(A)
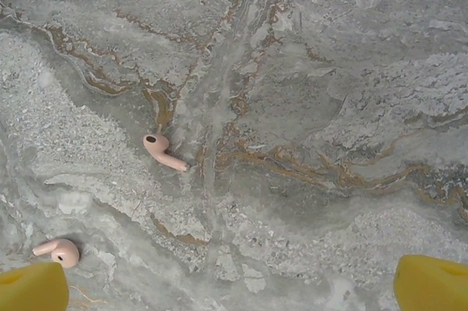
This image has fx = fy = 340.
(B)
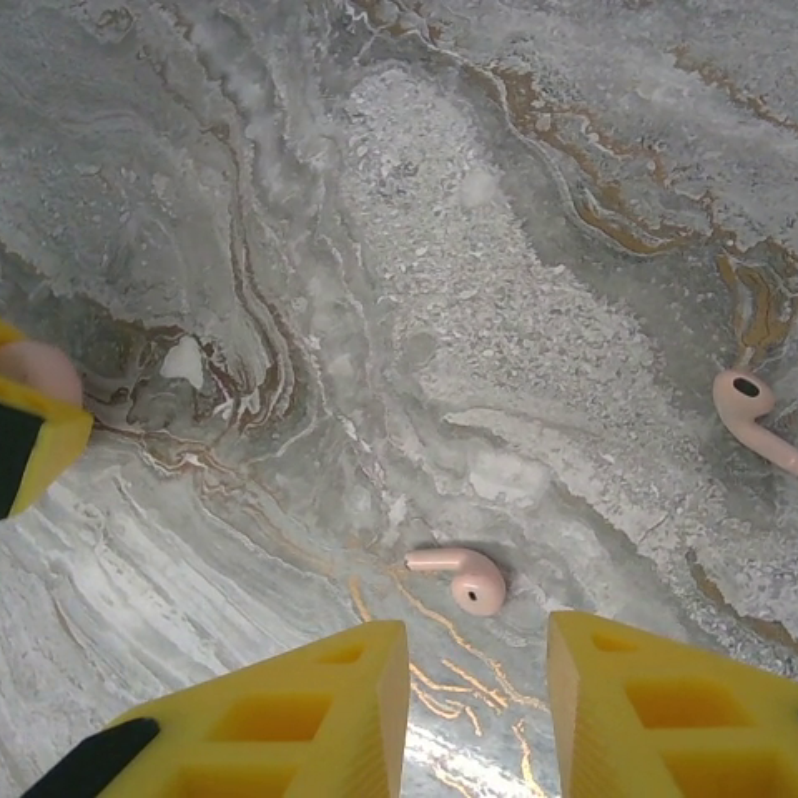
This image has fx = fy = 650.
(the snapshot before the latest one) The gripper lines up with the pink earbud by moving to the left.
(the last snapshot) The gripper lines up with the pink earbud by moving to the right.
